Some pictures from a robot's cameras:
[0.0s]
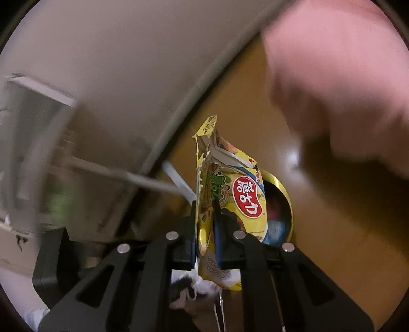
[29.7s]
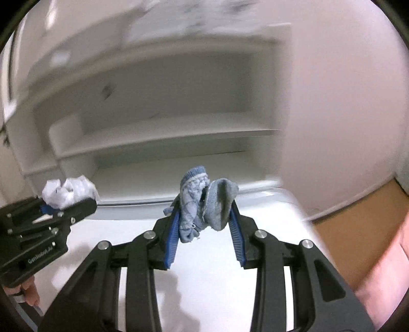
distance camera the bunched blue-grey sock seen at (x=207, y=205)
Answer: 0.108 m
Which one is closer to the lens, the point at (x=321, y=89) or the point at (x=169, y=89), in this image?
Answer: the point at (x=169, y=89)
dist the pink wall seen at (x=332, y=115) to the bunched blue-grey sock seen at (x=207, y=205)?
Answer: 0.725 m
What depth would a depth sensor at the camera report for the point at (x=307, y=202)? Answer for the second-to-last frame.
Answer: 0.484 m
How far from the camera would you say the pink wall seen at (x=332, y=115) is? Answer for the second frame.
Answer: 0.491 m
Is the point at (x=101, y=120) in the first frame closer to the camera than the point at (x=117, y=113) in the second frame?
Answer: nope
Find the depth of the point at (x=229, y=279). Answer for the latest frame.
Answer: 0.177 m
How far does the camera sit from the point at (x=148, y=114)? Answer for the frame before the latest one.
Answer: 0.774 m
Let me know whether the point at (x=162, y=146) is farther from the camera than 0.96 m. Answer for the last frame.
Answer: nope
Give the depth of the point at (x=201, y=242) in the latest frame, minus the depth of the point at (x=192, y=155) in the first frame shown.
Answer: -0.688 m
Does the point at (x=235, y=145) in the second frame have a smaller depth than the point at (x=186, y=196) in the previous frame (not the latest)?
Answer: yep
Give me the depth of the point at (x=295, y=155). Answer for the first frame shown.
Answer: 0.569 m
